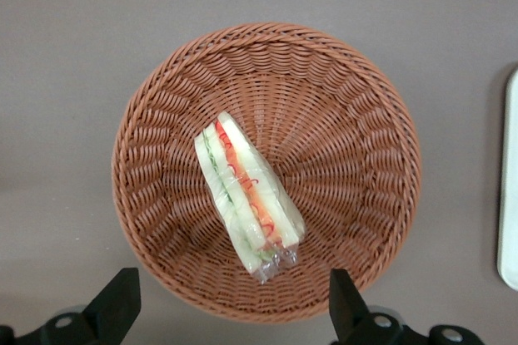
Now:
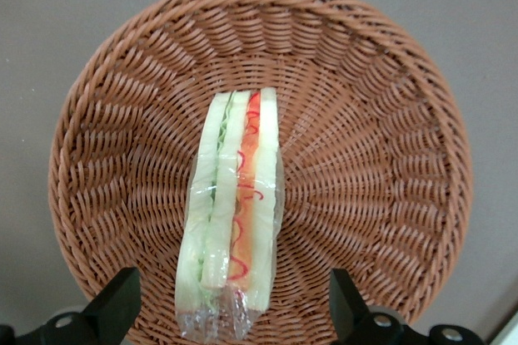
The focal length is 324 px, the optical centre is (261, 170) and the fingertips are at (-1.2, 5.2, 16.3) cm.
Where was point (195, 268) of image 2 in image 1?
[245, 244]
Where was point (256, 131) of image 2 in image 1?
[231, 145]
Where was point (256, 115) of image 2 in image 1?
[225, 135]
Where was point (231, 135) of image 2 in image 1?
[218, 158]
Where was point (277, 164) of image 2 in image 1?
[255, 155]
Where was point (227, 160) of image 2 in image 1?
[225, 174]
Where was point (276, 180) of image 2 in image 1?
[259, 166]
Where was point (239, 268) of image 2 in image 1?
[268, 228]
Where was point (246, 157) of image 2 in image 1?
[234, 165]
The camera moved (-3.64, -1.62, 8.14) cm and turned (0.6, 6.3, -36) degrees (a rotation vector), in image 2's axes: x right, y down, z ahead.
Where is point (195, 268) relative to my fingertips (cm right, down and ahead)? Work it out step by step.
Same point in image 1: (245, 244)
Lens distortion: small
Corrected for the turn = (245, 244) rotated by (-0.6, -6.3, 36) degrees = (169, 214)
Disparity in y = 214 − 268 = -54 px
Pixels from centre = 214 − 170 = 44 px
Depth = (focal length × move down − pixels from centre × move ahead) / disparity = (324 × (-1.62) − 44 × 8.14) / (-54) = (-524.88 − 358.16) / (-54) = -883.04 / (-54) = 16.4 cm
Right of the camera = (x − centre x) × depth / focal length = (195 − 261) × 16.4 / 324 = -3.3 cm
Down from the camera = (y − centre y) × depth / focal length = (268 − 170) × 16.4 / 324 = 5.0 cm
From the fingertips = (right, down, depth) − fingertips = (-3.3, 5.0, 16.4) − (-1.2, 5.2, 16.3) = (-2.1, -0.2, 0.1) cm
Is that point where the fingertips would close? maybe
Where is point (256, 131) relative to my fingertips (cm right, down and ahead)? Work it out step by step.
Same point in image 1: (231, 145)
Lens distortion: small
Corrected for the turn = (231, 145) rotated by (-0.6, -6.3, 36) degrees = (217, 124)
Disparity in x = 217 − 256 = -39 px
Pixels from centre = 217 − 261 = -44 px
Depth = (focal length × move right − pixels from centre × move ahead) / disparity = (324 × (-3.64) − (-44) × 8.14) / (-39) = (-1179.36 − (-358.16)) / (-39) = -821.2 / (-39) = 21.1 cm
Right of the camera = (x − centre x) × depth / focal length = (256 − 261) × 21.1 / 324 = -0.3 cm
Down from the camera = (y − centre y) × depth / focal length = (131 − 170) × 21.1 / 324 = -2.5 cm
From the fingertips = (right, down, depth) − fingertips = (-0.3, -2.5, 21.1) − (-1.2, 5.2, 16.3) = (0.9, -7.7, 4.8) cm
Is that point where the fingertips would close? no
